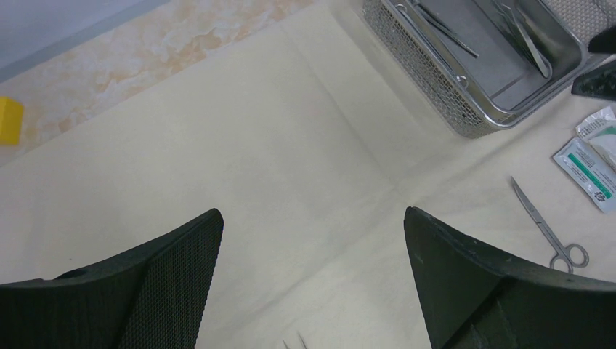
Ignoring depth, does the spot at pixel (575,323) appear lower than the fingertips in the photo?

Yes.

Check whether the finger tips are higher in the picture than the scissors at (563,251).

Yes.

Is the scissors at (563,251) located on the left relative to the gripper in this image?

no

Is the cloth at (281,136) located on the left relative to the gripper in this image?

yes

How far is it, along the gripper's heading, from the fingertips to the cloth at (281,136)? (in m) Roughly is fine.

Close to 0.20 meters.

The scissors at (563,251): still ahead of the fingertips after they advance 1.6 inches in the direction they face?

yes

